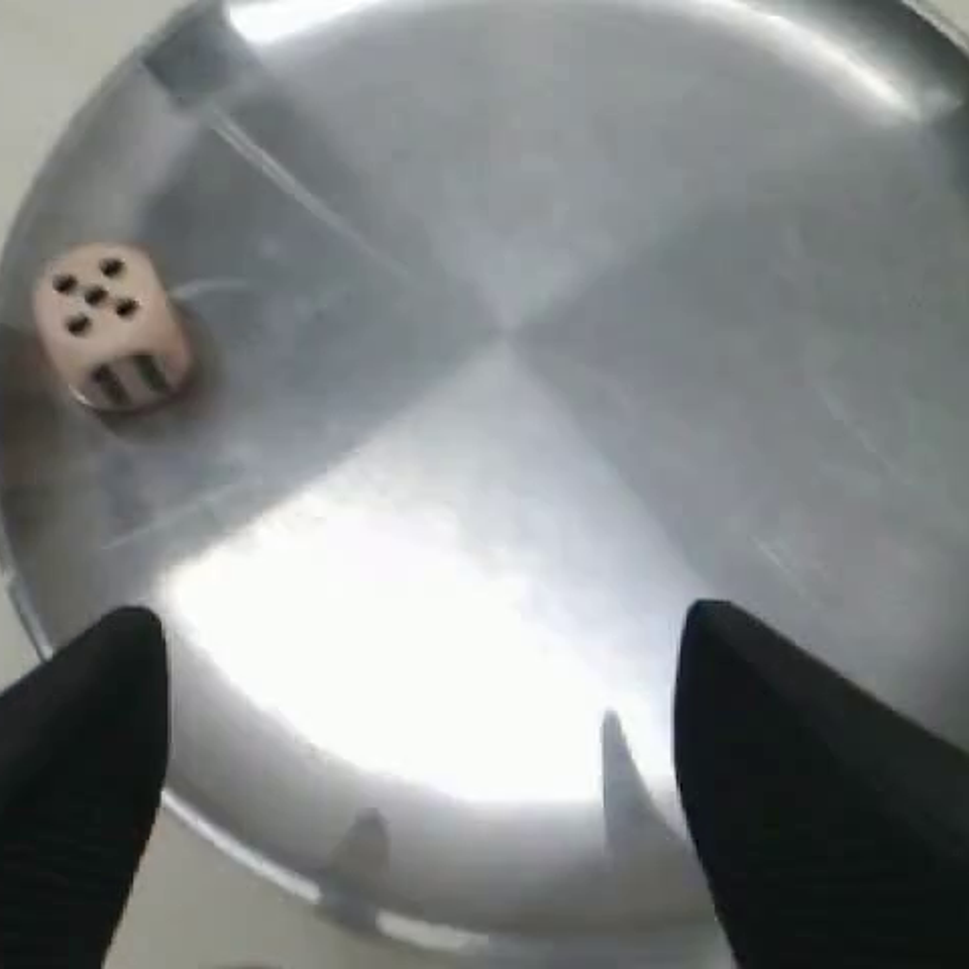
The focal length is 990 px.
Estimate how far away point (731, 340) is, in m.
0.236
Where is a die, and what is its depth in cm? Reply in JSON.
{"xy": [112, 326], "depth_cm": 23.2}
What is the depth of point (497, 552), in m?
0.224
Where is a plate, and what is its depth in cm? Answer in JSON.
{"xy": [554, 303], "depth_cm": 24.7}
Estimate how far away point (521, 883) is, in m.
0.195
